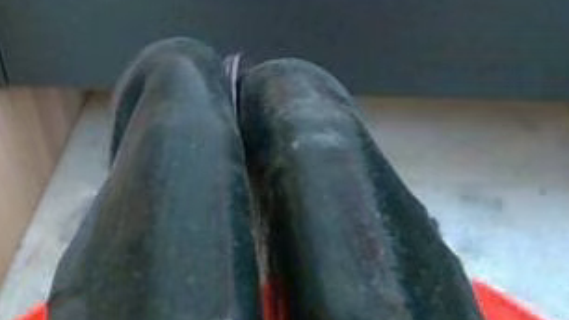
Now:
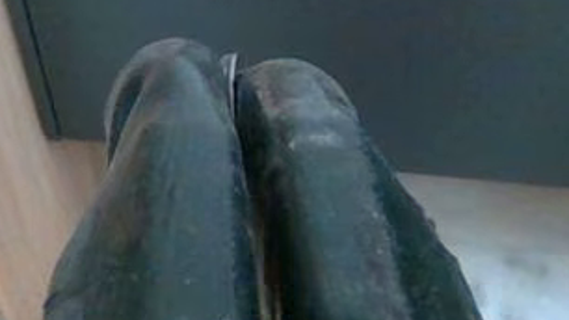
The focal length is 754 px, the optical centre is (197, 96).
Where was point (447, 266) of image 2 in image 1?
on the gripper
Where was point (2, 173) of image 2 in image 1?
out of view
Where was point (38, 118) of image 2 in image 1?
out of view
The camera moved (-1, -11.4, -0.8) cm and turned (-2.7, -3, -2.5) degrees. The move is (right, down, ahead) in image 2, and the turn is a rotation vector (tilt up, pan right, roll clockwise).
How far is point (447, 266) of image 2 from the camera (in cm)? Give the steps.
Same point in image 1: it moves with the camera, so can't triangulate
Depth ~ 6.3 cm
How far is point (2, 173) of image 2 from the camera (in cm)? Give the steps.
Same point in image 1: out of view, so can't triangulate
Depth ~ 82.1 cm
